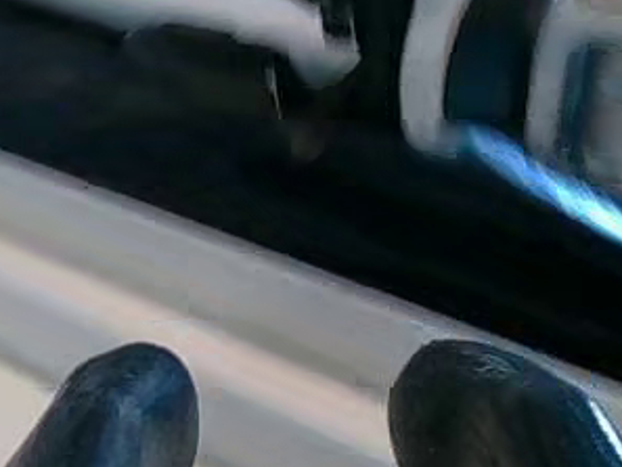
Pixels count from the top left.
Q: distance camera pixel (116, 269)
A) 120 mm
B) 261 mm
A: B
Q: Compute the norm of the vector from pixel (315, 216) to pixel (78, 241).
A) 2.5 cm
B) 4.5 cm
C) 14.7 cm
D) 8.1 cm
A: D
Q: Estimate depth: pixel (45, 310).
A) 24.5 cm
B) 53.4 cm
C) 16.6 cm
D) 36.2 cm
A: A
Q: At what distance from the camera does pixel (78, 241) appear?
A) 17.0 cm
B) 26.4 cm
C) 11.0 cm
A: B
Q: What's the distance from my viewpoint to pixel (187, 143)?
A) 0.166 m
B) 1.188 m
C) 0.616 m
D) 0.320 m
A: D
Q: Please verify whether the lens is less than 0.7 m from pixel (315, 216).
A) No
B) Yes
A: B
